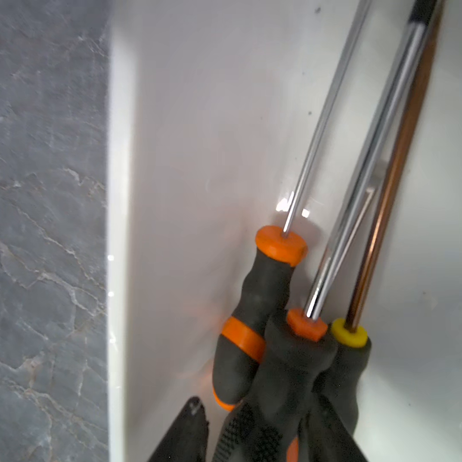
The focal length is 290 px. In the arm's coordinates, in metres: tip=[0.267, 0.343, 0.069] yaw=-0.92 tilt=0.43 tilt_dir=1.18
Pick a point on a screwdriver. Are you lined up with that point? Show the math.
Screwdriver: pixel (282, 246)
Going straight down, the gripper lands at: (278, 351)
Error right in the image ≈ 0.006 m
Error up in the image ≈ 0.052 m
Image right, in the arm's axes = (cos(yaw), sin(yaw)) = (cos(-0.92), sin(-0.92)) = (0.606, -0.796)
Image up, in the arm's axes = (-sin(yaw), cos(yaw)) = (0.796, 0.606)
Move = error right × image right + error up × image up = 0.006 × (0.606, -0.796) + 0.052 × (0.796, 0.606) = (0.045, 0.027) m
Goal = tip + move = (0.267, 0.343) + (0.045, 0.027) = (0.312, 0.370) m
Distance to move = √(0.045² + 0.027²) = 0.052 m
Lined up (within 0.02 m)? 0.052 ≥ 0.02, so no
